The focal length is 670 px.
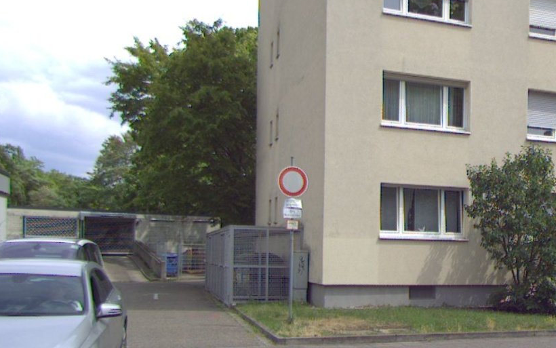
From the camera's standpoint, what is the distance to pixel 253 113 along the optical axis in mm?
29021

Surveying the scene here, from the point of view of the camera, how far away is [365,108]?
56.2 ft

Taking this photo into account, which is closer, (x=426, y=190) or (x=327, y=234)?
(x=327, y=234)

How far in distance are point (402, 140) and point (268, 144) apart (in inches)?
341

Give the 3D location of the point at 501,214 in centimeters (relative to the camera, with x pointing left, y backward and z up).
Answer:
(-523, -1517, -86)

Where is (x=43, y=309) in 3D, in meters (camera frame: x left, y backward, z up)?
(2.18, -6.90, -1.26)

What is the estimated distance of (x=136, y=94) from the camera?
30703mm

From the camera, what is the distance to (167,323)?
1337 centimetres

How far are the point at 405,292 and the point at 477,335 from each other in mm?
5730

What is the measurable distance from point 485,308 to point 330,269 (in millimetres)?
4127

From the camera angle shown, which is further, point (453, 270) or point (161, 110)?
point (161, 110)

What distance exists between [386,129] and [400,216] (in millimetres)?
2227

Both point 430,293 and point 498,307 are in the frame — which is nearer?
point 498,307

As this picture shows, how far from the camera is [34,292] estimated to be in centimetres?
832

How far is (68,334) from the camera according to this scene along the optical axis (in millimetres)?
6595

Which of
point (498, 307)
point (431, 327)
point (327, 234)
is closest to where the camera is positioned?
point (431, 327)

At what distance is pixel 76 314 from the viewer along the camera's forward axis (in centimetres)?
697

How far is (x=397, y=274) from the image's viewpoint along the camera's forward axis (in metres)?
16.9

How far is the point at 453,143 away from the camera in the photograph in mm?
17431

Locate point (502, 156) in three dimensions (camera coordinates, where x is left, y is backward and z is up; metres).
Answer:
(-5.32, -15.46, 0.48)

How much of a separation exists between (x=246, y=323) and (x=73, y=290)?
5289mm

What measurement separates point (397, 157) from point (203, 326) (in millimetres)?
7097

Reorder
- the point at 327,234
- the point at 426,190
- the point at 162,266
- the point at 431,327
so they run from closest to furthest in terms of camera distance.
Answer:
the point at 431,327, the point at 327,234, the point at 426,190, the point at 162,266
